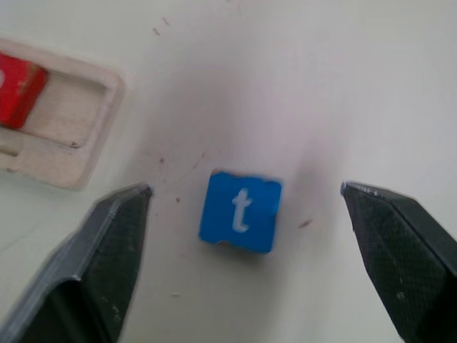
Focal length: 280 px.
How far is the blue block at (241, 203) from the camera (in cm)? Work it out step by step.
True size ≈ 2.8 cm
Edges: (234, 246), (247, 176)
Size in the image = √((247 − 234)² + (246 − 176)²) = 71 px
Distance = focal length × true size ÷ size in the image = 280 × 2.8 ÷ 71 = 11.0 cm
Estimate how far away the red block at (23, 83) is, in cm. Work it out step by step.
True size ≈ 3.0 cm
Edges: (23, 60), (23, 124)
Size in the image = 124 − 60 = 64 px
Distance = focal length × true size ÷ size in the image = 280 × 3.0 ÷ 64 = 13.1 cm
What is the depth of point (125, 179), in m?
0.129
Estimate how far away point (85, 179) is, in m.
0.126
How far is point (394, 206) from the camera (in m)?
0.074
